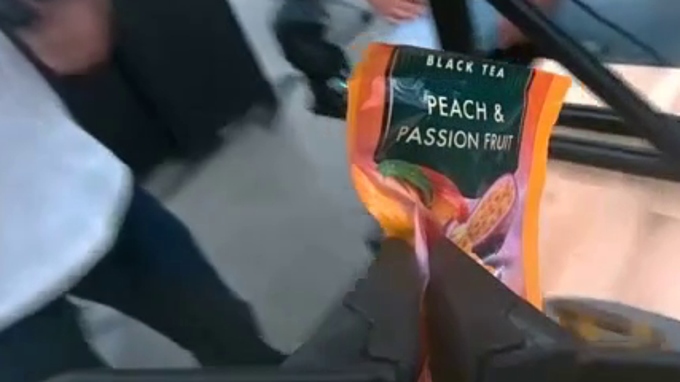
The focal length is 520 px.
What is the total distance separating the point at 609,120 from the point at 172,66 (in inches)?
78.18

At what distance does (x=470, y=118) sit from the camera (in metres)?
0.12

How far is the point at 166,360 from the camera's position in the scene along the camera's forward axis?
65.10 inches

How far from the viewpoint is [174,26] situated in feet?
6.98

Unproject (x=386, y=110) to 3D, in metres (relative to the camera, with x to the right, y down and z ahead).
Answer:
(0.010, -0.018, 0.114)

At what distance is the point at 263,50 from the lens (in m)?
3.08

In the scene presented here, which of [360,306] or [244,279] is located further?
[244,279]

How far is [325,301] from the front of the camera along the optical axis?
1.58 m

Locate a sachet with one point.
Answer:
[456, 163]

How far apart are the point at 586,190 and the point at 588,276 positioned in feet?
0.34

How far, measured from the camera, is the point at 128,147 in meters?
2.23

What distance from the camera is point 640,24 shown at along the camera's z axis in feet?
2.17

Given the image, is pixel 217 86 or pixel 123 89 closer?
pixel 123 89

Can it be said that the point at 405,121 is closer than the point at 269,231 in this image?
Yes

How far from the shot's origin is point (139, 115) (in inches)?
86.73

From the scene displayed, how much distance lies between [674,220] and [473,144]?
417 millimetres

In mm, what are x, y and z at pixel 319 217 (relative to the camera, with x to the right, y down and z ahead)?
(-72, 94, 1878)

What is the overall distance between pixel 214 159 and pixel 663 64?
2090mm
